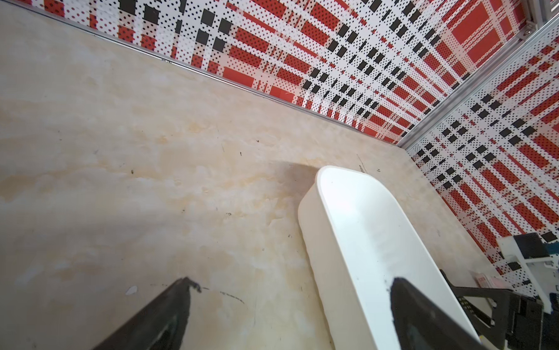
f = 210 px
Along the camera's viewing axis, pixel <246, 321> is 0.18 m out.
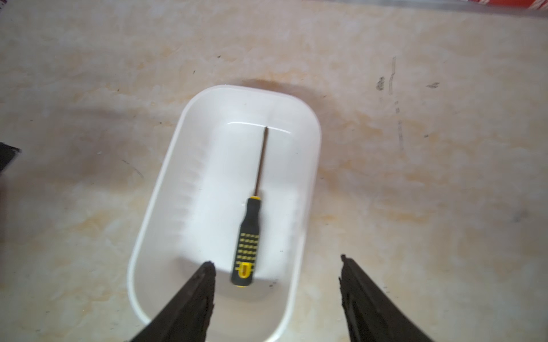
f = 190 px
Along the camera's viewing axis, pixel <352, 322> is 0.08 m out.
